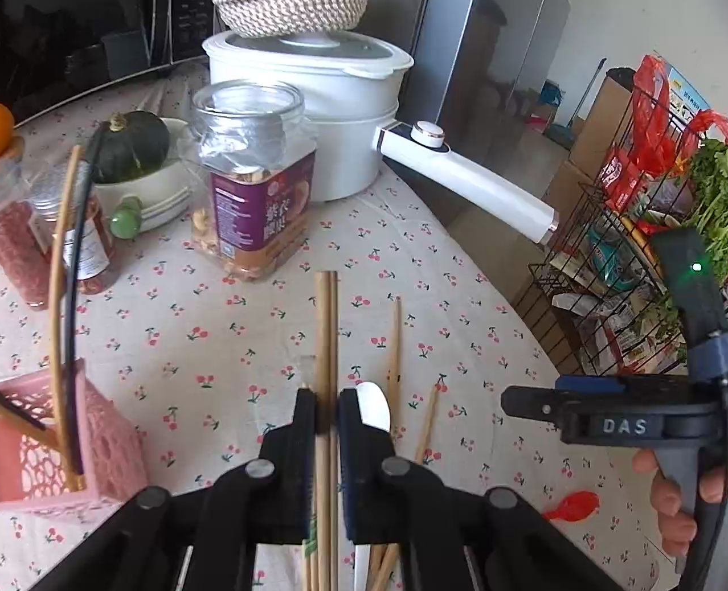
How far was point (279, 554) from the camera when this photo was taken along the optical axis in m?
0.178

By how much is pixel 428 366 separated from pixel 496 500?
0.775ft

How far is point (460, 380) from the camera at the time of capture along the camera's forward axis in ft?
0.969

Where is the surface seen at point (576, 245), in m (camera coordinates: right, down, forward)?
(0.366, -0.089, 0.518)

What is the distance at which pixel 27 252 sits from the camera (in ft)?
0.625

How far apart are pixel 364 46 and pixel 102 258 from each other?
0.361m

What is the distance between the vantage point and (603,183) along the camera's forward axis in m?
0.410

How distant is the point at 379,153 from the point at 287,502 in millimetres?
377

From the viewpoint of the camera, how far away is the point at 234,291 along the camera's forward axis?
303 millimetres

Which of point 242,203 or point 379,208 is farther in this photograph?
point 379,208

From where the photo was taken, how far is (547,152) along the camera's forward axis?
1816 millimetres

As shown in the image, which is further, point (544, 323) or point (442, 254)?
point (544, 323)

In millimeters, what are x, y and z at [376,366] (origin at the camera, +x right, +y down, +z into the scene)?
(11, 59, 288)

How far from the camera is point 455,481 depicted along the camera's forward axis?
235mm

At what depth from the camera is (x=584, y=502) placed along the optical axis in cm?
22.6

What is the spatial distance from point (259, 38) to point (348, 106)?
0.141 meters

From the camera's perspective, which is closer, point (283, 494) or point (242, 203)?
point (283, 494)

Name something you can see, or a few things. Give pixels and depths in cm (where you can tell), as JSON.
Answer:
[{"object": "cherry-print tablecloth", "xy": [227, 353], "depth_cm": 26.4}, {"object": "cashew jar", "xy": [256, 183], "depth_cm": 22.9}, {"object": "pink basket", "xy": [56, 456]}, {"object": "white pot", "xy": [318, 103], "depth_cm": 28.6}]
